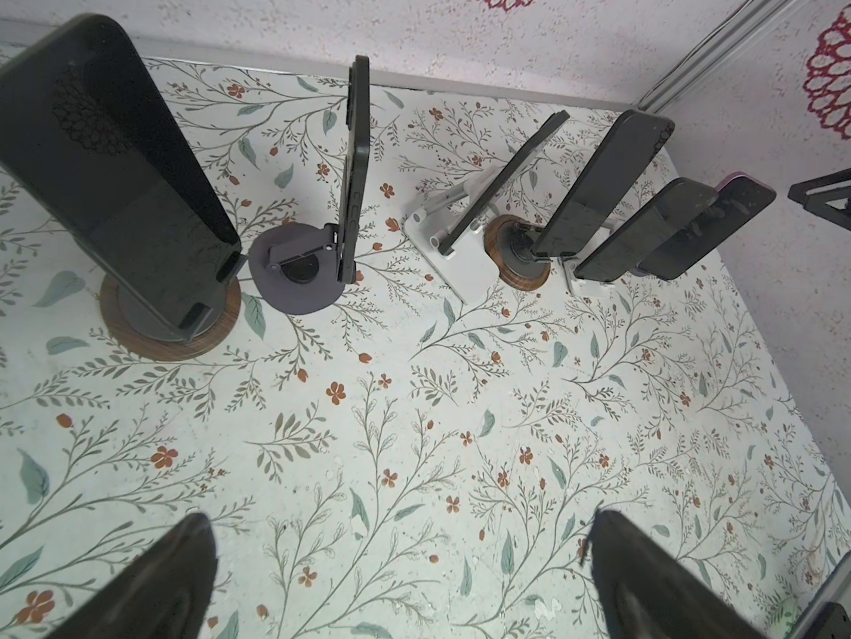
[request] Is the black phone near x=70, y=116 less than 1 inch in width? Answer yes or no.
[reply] no
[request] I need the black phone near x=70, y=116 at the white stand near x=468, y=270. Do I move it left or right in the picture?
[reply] right
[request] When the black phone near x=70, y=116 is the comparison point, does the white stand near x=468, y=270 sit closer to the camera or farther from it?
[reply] farther
